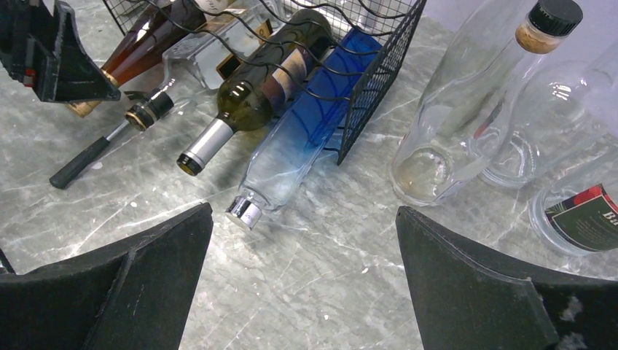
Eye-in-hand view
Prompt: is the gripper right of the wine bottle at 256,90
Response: Yep.

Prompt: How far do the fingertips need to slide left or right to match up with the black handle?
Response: Roughly 0.301 m to the left for the black handle.

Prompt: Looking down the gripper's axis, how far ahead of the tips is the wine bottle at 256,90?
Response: Roughly 0.240 m.

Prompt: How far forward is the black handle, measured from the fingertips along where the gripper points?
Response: Something like 0.170 m.

